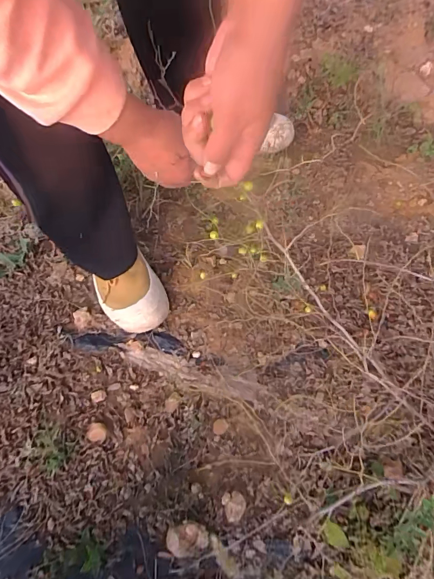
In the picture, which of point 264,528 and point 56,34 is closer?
point 56,34

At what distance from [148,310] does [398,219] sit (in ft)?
1.647

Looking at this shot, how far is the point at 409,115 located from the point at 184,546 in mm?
930

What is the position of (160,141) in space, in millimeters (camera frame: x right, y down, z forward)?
(-60, -155, 402)

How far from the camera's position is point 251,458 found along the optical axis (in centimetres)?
57.2

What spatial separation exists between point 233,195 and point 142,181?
7.33 inches

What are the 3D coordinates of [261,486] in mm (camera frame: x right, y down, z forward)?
(65, 286, 555)

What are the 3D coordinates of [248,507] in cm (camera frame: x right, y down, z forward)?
(4.4, 31.1, 54.4)

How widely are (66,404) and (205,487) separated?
0.875ft

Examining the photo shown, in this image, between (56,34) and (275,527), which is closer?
(56,34)

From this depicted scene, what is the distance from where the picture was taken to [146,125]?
38.7cm

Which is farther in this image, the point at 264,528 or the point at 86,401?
the point at 86,401

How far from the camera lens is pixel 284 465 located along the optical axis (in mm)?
559

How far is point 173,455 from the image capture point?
0.592m

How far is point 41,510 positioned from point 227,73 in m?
0.639

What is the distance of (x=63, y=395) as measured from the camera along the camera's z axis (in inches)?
25.40

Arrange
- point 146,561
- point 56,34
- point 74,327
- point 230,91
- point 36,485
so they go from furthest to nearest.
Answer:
1. point 74,327
2. point 36,485
3. point 146,561
4. point 56,34
5. point 230,91

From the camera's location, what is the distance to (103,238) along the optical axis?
64.2 centimetres

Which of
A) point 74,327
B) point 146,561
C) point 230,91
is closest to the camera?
point 230,91

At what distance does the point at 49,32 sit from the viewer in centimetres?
29.8

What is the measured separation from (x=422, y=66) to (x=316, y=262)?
0.553m

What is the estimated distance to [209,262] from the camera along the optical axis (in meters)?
0.724

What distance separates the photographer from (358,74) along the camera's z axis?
872 millimetres
